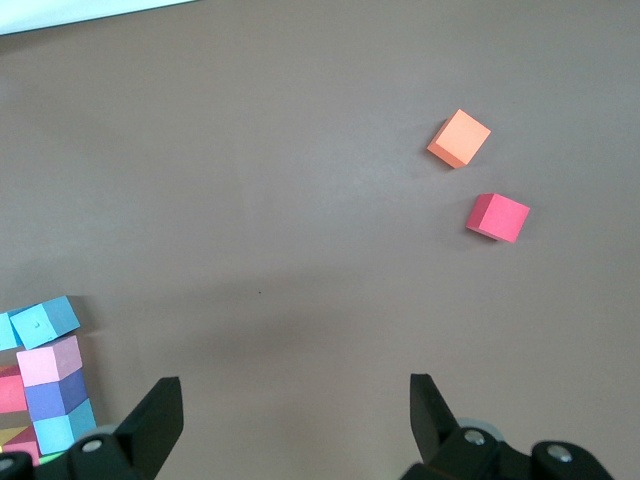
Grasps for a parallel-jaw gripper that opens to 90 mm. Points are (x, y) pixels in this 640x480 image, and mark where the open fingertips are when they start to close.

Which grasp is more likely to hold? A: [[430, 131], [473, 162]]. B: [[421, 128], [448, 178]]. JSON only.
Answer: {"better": "A", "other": "slips"}

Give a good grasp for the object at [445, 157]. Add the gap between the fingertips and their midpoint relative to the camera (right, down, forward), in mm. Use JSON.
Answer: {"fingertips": [[435, 125], [477, 155]], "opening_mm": 82, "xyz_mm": [214, -162, 616]}

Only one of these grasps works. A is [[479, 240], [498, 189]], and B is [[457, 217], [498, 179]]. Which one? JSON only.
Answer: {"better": "A", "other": "slips"}

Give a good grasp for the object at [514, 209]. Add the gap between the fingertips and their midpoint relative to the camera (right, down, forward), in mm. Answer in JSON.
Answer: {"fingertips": [[483, 241], [506, 194]], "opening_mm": 85, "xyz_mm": [282, -39, 630]}

